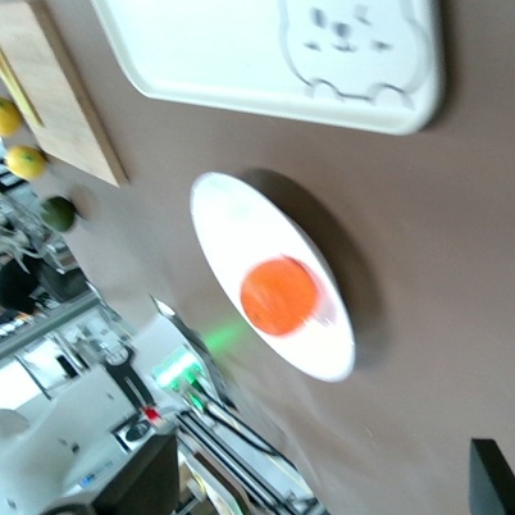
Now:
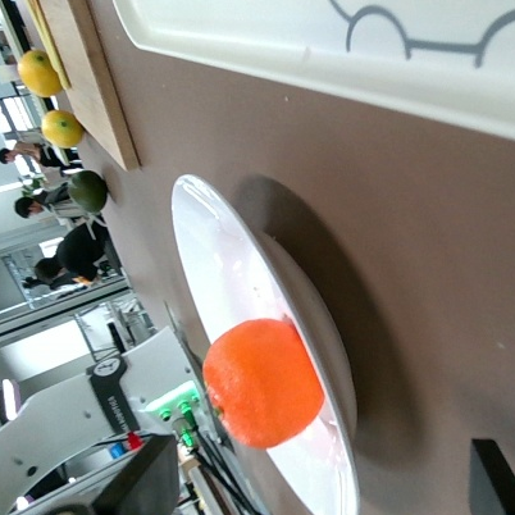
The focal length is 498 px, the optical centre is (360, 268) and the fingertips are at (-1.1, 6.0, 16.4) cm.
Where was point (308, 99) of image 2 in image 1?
[288, 123]
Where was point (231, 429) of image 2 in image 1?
[265, 328]
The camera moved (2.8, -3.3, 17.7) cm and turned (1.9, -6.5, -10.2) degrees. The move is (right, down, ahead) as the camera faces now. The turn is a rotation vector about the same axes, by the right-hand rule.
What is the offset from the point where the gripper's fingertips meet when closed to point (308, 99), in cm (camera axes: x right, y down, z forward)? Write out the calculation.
In image 1: (288, 123)
Lens distortion: small
With the camera's turn undone = (288, 123) rotated by (-1.9, 6.5, 10.2) degrees = (370, 136)
Parallax in x = 370 - 308 = 62 px
Pixels from centre = 370 - 360 = 10 px
Depth = (focal length * move right - pixels from centre * move ahead) / parallax = (498 * 2.8 - 10 * 17.7) / 62 = (1394.4 - 177) / 62 = 1217.4 / 62 = 19.6 cm
Right of the camera = (x - centre x) * depth / focal length = (308 - 360) * 19.6 / 498 = -2.0 cm
Down from the camera = (y - centre y) * depth / focal length = (99 - 268) * 19.6 / 498 = -6.7 cm
Offset = (right, down, depth) - fingertips = (-2.0, -6.7, 19.6) - (-1.1, 6.0, 16.4) = (-0.9, -12.7, 3.2) cm
Would the fingertips close on that exact spot? no
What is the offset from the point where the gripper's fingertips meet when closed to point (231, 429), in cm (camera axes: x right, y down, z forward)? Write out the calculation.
In image 1: (265, 328)
Lens distortion: small
With the camera's turn undone = (265, 328) rotated by (-1.9, 6.5, 10.2) degrees = (312, 331)
Parallax in y = 331 - 429 = -98 px
Pixels from centre = 331 - 268 = 63 px
Depth = (focal length * move down - pixels from centre * move ahead) / parallax = (498 * (-3.3) - 63 * 17.7) / (-98) = (-1643.4 - 1115.1) / (-98) = -2758.5 / (-98) = 28.1 cm
Right of the camera = (x - centre x) * depth / focal length = (231 - 360) * 28.1 / 498 = -7.3 cm
Down from the camera = (y - centre y) * depth / focal length = (429 - 268) * 28.1 / 498 = 9.1 cm
Offset = (right, down, depth) - fingertips = (-7.3, 9.1, 28.1) - (-1.1, 6.0, 16.4) = (-6.2, 3.1, 11.7) cm
Would the fingertips close on that exact spot? no
